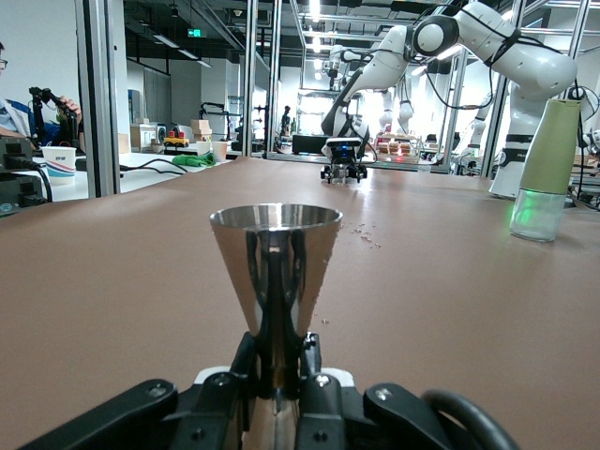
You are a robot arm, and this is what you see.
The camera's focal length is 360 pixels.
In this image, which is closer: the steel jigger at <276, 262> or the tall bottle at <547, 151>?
the steel jigger
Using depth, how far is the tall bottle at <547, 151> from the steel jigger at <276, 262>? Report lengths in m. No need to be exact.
about 0.64 m
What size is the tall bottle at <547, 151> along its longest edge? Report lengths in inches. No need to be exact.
about 9 in
